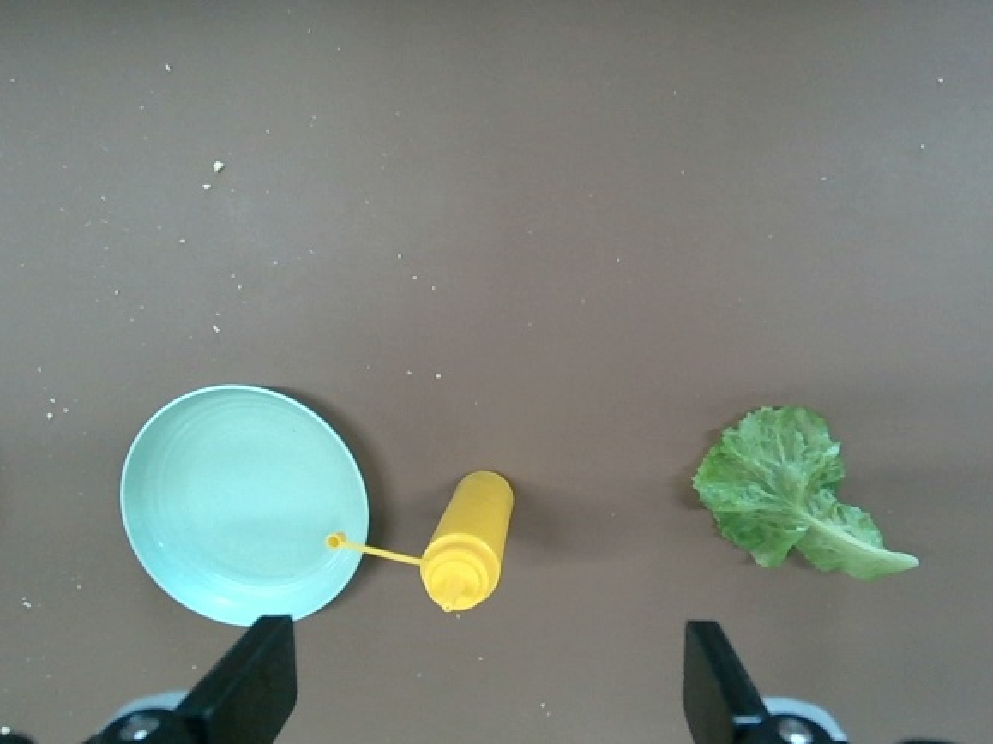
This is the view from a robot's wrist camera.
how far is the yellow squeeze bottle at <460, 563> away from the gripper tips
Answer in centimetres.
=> approximately 22.4 cm
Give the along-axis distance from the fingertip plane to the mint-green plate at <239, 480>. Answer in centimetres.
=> approximately 37.1 cm
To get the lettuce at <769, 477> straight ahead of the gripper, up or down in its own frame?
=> down
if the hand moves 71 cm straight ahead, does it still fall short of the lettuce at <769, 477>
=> no
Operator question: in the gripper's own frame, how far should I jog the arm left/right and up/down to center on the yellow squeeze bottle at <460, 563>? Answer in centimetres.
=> left 3.3 cm, down 6.3 cm
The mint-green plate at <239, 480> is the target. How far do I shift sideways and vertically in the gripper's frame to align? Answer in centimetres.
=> left 22.9 cm, down 5.4 cm
